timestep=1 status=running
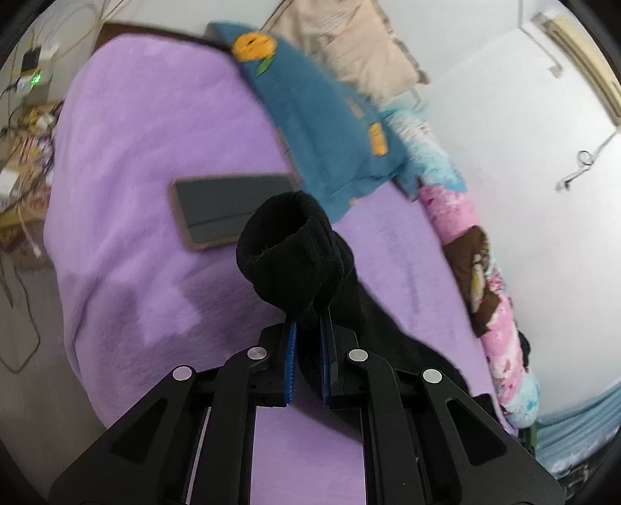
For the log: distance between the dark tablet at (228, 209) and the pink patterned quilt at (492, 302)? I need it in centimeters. 101.3 centimeters
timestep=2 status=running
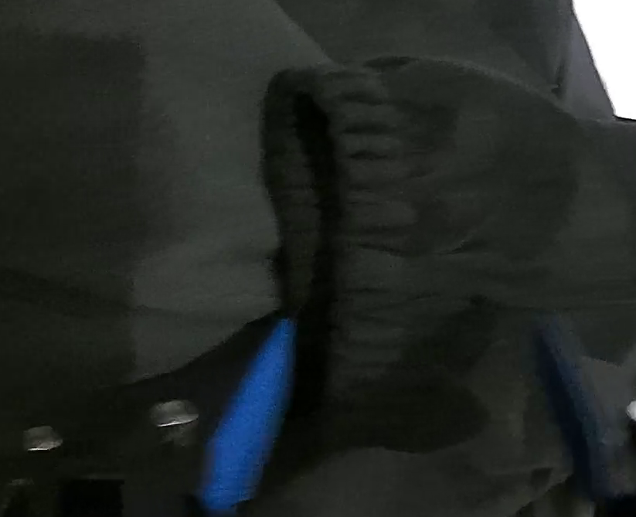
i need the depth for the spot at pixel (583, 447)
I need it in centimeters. 6.4 centimeters
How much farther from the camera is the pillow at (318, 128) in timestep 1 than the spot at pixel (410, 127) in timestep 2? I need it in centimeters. 21.0 centimeters
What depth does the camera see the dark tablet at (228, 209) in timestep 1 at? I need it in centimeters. 22.2 centimeters
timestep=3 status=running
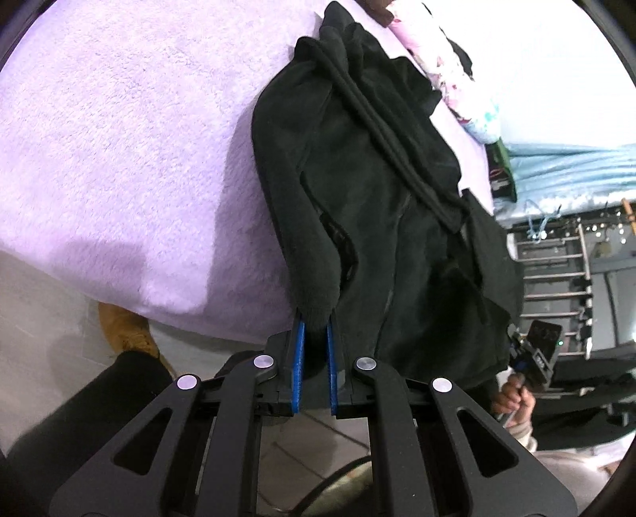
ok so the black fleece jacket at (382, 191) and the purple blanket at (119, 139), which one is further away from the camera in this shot the black fleece jacket
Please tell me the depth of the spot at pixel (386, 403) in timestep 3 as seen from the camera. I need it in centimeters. 5.9 centimeters
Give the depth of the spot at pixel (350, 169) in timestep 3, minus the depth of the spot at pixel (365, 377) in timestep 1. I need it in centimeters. 20.3 centimeters
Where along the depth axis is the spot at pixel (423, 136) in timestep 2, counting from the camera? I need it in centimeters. 12.7 centimeters
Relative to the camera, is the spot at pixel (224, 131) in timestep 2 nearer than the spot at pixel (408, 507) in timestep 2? yes
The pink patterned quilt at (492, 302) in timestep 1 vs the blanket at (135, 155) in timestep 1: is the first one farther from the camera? yes
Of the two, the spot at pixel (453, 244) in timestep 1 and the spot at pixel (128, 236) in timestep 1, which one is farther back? the spot at pixel (453, 244) in timestep 1
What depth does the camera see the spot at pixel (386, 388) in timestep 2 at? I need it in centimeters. 12.4 centimeters
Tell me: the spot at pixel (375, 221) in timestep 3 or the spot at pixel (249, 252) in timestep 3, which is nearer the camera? the spot at pixel (249, 252) in timestep 3
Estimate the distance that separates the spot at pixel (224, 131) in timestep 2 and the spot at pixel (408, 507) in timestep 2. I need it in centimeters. 11.8 centimeters
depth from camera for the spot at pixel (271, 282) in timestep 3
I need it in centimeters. 20.7 centimeters
